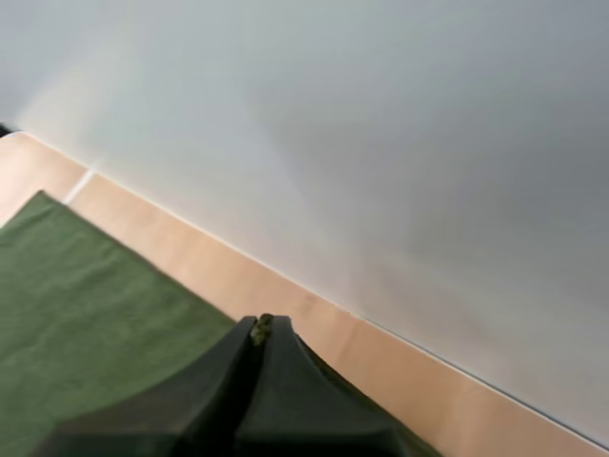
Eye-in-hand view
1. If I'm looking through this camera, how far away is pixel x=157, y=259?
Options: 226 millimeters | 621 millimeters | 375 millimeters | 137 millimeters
375 millimeters
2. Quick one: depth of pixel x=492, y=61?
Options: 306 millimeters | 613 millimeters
306 millimeters
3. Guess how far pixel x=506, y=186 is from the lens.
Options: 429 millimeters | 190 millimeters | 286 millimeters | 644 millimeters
286 millimeters
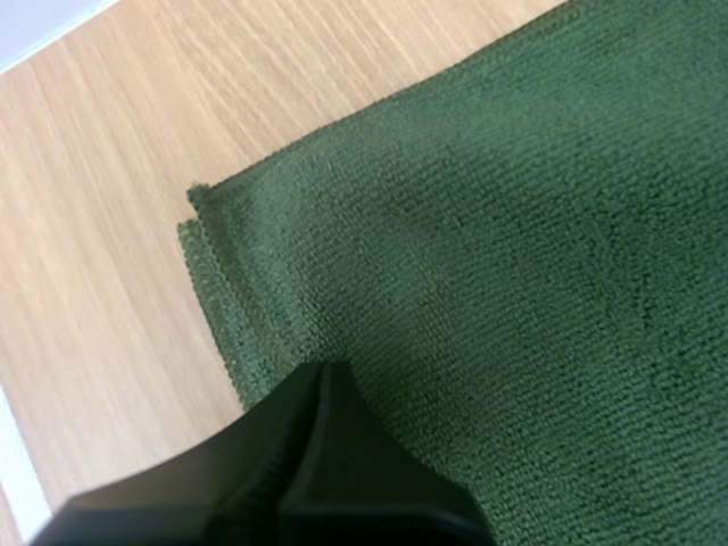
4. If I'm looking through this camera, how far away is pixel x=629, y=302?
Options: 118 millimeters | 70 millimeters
118 millimeters
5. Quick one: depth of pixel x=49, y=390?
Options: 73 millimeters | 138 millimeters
138 millimeters
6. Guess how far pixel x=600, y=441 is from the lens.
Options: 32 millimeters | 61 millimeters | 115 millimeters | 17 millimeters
115 millimeters
